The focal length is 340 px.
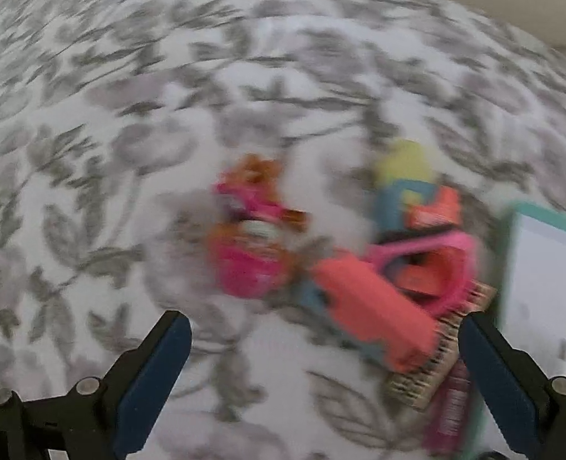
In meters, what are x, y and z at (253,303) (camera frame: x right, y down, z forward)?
(-0.017, 0.042, 0.194)

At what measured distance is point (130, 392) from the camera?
0.073m

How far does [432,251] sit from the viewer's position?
0.589 ft

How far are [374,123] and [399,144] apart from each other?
0.088ft

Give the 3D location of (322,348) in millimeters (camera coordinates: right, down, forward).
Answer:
(21, 67, 184)

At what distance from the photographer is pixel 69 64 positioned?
0.272 meters

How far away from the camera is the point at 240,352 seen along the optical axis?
0.184m

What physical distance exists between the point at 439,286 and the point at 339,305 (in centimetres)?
5.9

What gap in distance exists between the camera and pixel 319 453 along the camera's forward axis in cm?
16.2

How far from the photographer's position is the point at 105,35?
28.6 cm

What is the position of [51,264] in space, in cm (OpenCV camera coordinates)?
(-16.4, 2.5, 20.1)

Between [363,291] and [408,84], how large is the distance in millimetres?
187

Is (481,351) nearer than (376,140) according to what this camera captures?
Yes

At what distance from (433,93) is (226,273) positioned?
0.216 metres

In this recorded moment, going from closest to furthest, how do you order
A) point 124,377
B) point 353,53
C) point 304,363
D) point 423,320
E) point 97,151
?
point 124,377, point 423,320, point 304,363, point 97,151, point 353,53

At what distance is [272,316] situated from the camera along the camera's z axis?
0.191 m

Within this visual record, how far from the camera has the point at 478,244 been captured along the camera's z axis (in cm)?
20.3

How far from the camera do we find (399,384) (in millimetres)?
164

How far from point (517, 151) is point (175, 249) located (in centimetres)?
27.0

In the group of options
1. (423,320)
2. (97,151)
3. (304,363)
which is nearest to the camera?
(423,320)

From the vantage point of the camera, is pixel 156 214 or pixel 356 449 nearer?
pixel 356 449

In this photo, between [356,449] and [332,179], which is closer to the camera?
[356,449]

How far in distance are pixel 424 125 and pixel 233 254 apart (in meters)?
0.174
